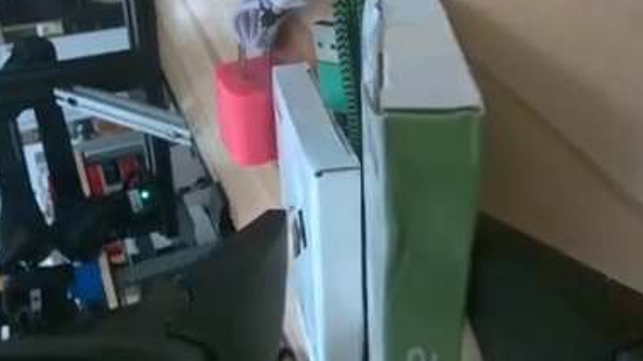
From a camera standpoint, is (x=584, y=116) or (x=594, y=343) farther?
(x=584, y=116)

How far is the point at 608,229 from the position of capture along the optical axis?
9.8 cm

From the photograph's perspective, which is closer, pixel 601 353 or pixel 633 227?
pixel 601 353

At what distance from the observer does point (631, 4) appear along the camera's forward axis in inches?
3.20

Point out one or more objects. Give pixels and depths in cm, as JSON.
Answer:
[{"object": "upright white box", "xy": [320, 217], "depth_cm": 12.4}, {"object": "green-edged box", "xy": [422, 166], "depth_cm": 7.7}]

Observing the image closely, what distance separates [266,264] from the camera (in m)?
0.083

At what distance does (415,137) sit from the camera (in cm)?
7.5

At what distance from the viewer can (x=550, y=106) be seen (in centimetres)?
10.1

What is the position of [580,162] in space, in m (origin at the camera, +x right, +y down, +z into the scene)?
(0.047, -0.003, 0.099)

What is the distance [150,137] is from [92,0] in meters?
0.153

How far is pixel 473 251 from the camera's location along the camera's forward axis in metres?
0.094

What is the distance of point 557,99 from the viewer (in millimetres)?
99

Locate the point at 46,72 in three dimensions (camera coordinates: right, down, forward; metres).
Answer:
(-0.276, -0.109, 0.542)

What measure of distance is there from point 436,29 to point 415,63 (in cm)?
1.6

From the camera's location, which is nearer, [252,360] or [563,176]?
[252,360]

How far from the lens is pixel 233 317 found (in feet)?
0.221

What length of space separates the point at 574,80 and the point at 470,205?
0.110 feet

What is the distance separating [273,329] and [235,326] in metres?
0.024
